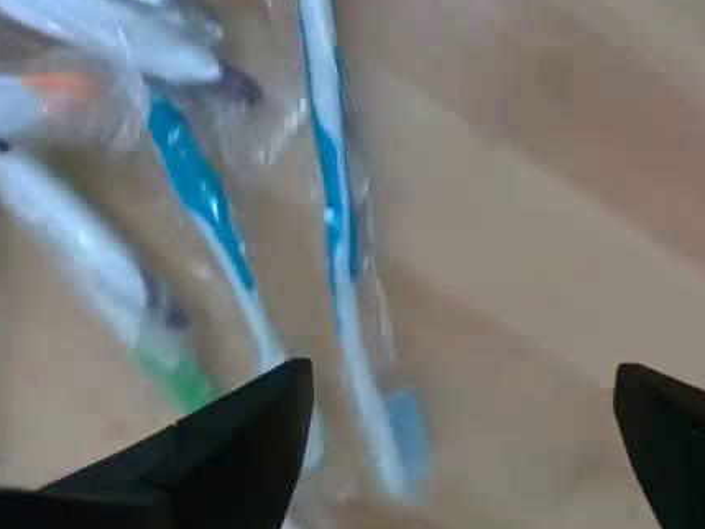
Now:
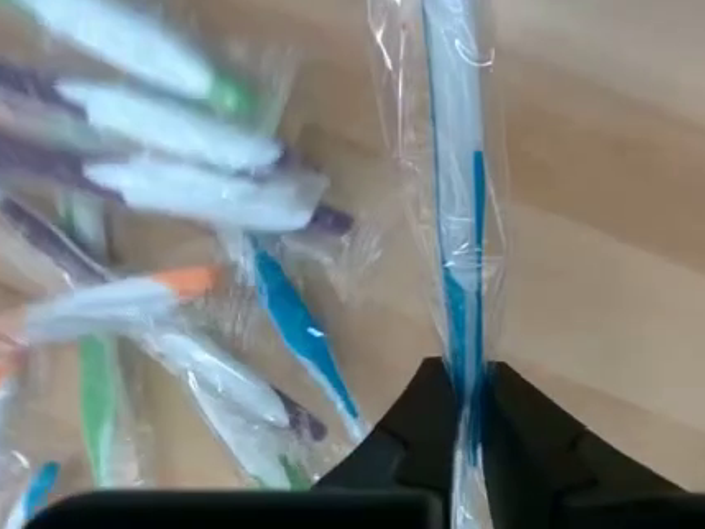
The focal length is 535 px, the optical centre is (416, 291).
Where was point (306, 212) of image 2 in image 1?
[211, 63]
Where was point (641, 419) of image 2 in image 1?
[534, 361]
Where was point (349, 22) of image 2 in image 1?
out of view
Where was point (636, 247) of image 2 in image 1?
[553, 175]
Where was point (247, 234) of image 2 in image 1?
[146, 77]
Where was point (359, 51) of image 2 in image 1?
out of view
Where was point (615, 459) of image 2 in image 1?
on the gripper
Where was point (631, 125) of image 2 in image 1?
[565, 47]
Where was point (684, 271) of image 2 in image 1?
[595, 208]
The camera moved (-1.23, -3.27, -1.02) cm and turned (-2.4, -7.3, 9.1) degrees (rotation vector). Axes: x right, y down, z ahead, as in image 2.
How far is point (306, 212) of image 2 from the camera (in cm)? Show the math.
Match in image 1: (211, 63)
Lens distortion: small
Corrected for the turn = (211, 63) rotated by (2.4, 7.3, -9.1) degrees = (249, 76)
Shift in y = 76 − 212 = -136 px
Pixels from centre = 76 − 291 = -215 px
Depth = (focal length × move down − pixels from centre × move ahead) ÷ shift = (535 × (-3.27) − (-215) × (-1.02)) ÷ (-136) = (-1749.45 − 219.3) ÷ (-136) = -1968.75 ÷ (-136) = 14.5 cm
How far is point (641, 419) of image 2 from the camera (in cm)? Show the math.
Match in image 1: (534, 361)
Lens distortion: small
Corrected for the turn = (534, 361) rotated by (2.4, 7.3, -9.1) degrees = (615, 315)
Shift in y = 315 − 419 = -104 px
Pixels from centre = 315 − 291 = 24 px
Depth = (focal length × move down − pixels from centre × move ahead) ÷ shift = (535 × (-3.27) − 24 × (-1.02)) ÷ (-104) = (-1749.45 − (-24.48)) ÷ (-104) = -1724.97 ÷ (-104) = 16.6 cm
